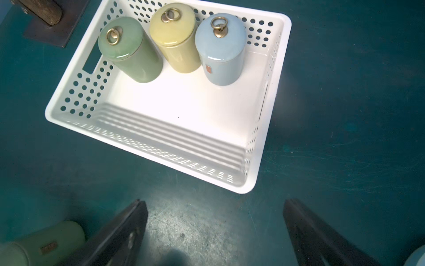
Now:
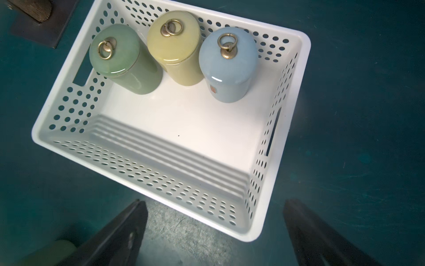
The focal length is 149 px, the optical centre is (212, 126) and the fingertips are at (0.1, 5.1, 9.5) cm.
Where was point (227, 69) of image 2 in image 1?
[219, 47]
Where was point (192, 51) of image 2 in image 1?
[188, 35]
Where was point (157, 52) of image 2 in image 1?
[158, 37]
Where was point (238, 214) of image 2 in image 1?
[235, 179]
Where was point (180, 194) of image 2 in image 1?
[180, 163]
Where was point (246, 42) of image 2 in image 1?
[235, 23]
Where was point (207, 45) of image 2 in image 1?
[202, 27]
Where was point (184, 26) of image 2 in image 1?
[181, 13]
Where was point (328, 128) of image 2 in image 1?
[314, 104]
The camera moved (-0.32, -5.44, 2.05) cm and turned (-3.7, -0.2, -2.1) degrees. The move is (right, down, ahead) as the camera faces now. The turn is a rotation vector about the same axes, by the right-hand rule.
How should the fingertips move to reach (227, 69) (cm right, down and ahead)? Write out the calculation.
Same point in image 1: (219, 47)
Lens distortion: small, but non-square pixels can throw off triangulation
Depth ≈ 19.1 cm
Right of the camera ≈ 1.9 cm
Down from the camera ≈ -6.8 cm
Offset = (right, down, depth) - fingertips = (1.9, -6.8, 19.1) - (0.1, 5.1, 9.5) = (1.8, -11.9, 9.6) cm
Between the fingers? no
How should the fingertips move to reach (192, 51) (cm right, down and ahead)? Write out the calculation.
Same point in image 1: (188, 35)
Lens distortion: small, but non-square pixels can throw off triangulation
Depth ≈ 20.3 cm
Right of the camera ≈ -2.8 cm
Down from the camera ≈ -9.5 cm
Offset = (right, down, depth) - fingertips = (-2.8, -9.5, 20.3) - (0.1, 5.1, 9.5) = (-2.9, -14.6, 10.8) cm
Between the fingers? no
